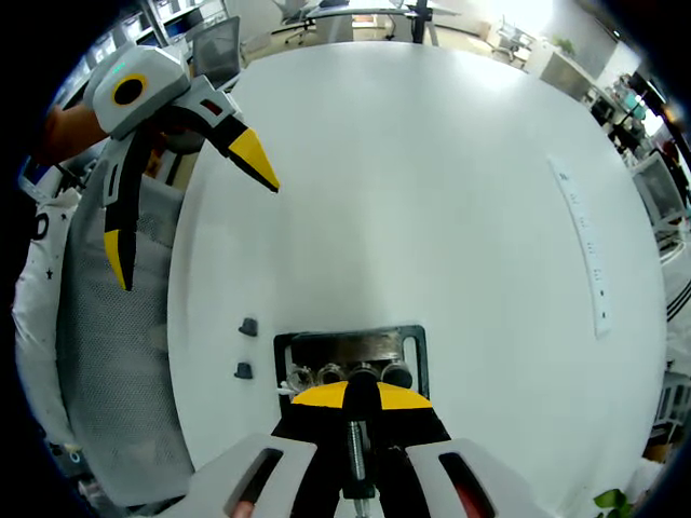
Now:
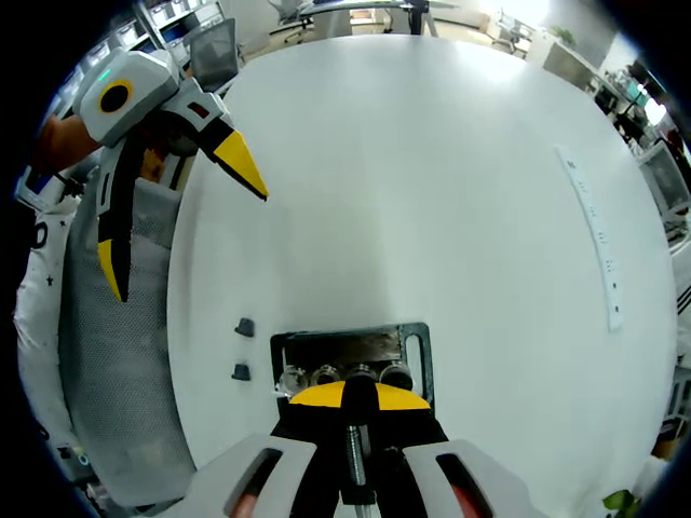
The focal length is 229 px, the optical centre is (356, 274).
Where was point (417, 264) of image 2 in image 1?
[415, 269]
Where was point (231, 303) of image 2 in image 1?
[233, 302]
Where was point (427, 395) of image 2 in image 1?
[423, 393]
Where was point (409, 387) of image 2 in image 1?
[409, 385]
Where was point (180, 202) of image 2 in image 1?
[183, 199]
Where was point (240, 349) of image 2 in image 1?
[243, 348]
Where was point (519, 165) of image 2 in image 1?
[515, 174]
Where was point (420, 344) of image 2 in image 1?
[416, 346]
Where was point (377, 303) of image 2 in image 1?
[376, 305]
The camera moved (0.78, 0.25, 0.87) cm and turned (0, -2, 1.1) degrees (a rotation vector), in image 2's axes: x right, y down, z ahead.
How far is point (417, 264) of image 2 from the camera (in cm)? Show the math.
Match in image 1: (415, 269)
Lens distortion: small
Corrected for the turn = (415, 269) rotated by (0, 2, -1.1) degrees = (423, 268)
Parallax in x = 423 − 417 = 6 px, too small to triangulate
Depth ≈ 19.9 cm
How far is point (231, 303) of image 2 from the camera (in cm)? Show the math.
Match in image 1: (233, 302)
Lens distortion: too large to triangulate
Depth ≈ 20.4 cm
